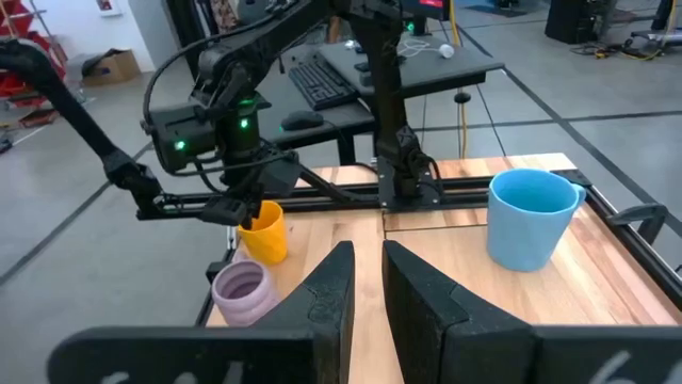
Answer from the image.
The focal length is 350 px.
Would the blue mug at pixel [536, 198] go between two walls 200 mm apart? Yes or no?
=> Yes.
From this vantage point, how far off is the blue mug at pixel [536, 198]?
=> Around 406 mm.
